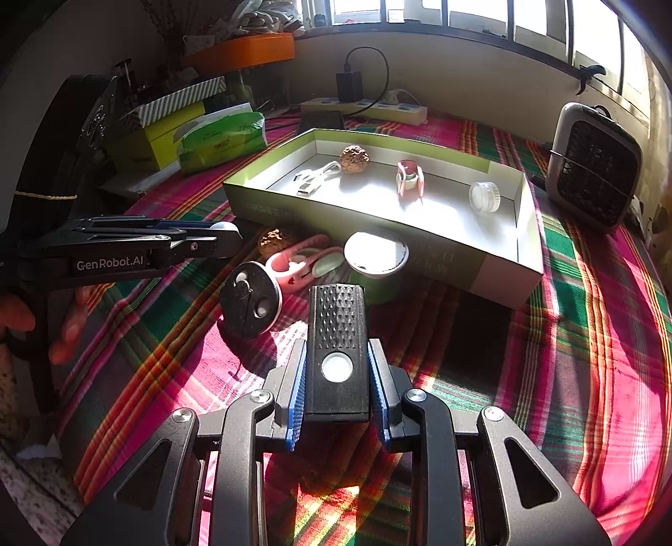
distance from camera to the black block seen at (x=337, y=336) in cm? Number only.
11.2

distance from camera to the spot at pixel (x=463, y=150) in cm? Number only.
30.0

distance from camera to the spot at pixel (x=402, y=253) in cm? Number only.
13.1

distance from camera to the spot at pixel (x=323, y=490) in cm? Number only.
8.7

distance from camera to the spot at pixel (x=405, y=407) in cm? Number only.
7.4

distance from camera to the spot at pixel (x=396, y=309) in cm? Number only.
14.7

Camera distance of the spot at pixel (x=234, y=160) in cm? Number only.
32.1

camera to the spot at pixel (x=417, y=301) distance pls
Use cm. Number only.
14.9

